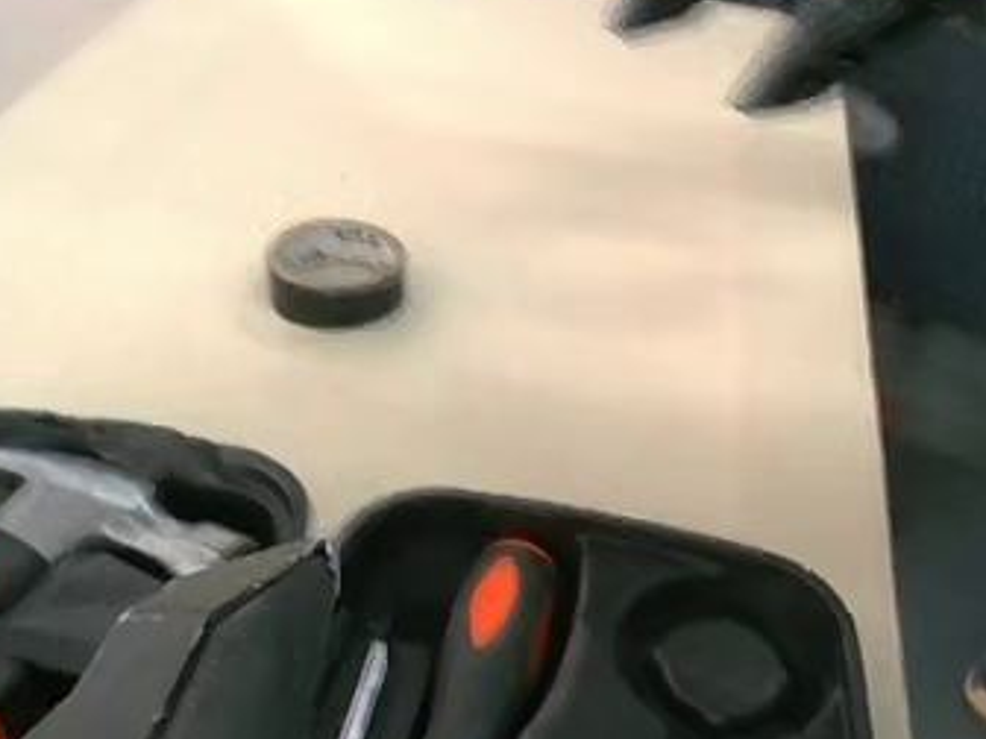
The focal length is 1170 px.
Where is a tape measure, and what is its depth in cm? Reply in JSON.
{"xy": [338, 271], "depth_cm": 42.6}
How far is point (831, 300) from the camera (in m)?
0.479
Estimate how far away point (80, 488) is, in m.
0.312
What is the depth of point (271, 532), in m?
0.314
